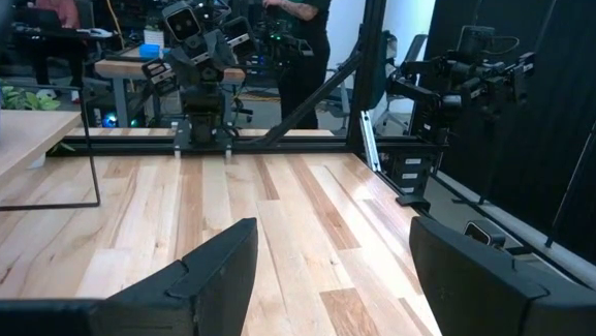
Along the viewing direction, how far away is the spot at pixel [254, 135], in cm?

84.6 cm

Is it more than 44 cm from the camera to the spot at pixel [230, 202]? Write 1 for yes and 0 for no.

1

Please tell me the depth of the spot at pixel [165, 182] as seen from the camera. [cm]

61.7 cm

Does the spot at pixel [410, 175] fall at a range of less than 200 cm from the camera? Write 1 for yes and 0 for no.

1

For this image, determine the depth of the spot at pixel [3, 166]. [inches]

11.8 in

